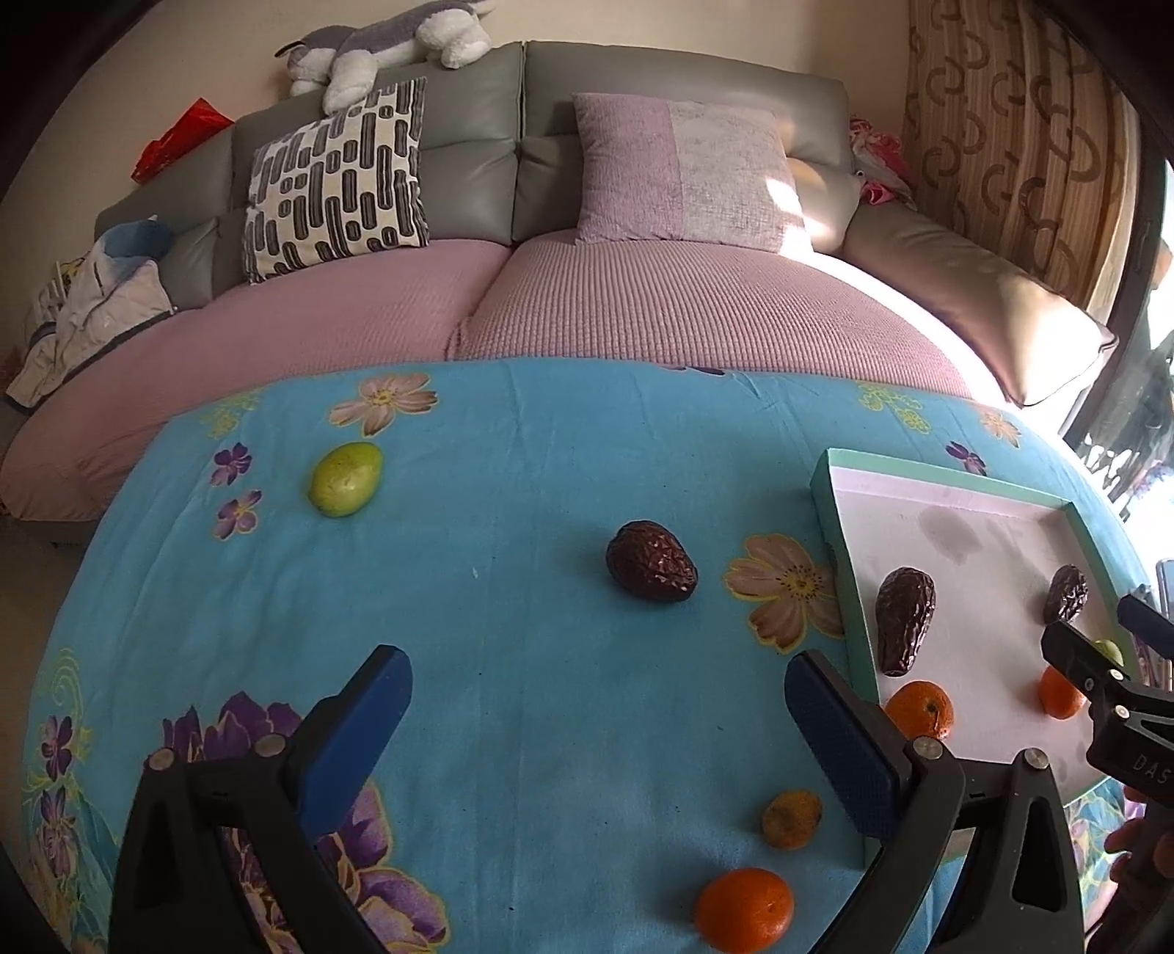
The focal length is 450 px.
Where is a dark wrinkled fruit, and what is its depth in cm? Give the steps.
Position in the image: (651, 562)
Opposite edges: (613, 537), (692, 593)
Span in pixels = sqrt((692 - 613)^2 + (593 - 537)^2) = 97 px
Physical span ≈ 4.5 cm
Depth = focal length * physical span / span in pixels = 450 * 4.5 / 97 = 20.9 cm
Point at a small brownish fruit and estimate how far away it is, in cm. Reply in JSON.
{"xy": [791, 819], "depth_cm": 12.8}
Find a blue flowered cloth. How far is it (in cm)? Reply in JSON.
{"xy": [514, 661], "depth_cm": 19.0}
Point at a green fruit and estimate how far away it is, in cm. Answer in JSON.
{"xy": [347, 481], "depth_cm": 23.0}
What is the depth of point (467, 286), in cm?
57.3
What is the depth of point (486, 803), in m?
0.15
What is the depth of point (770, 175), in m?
0.56
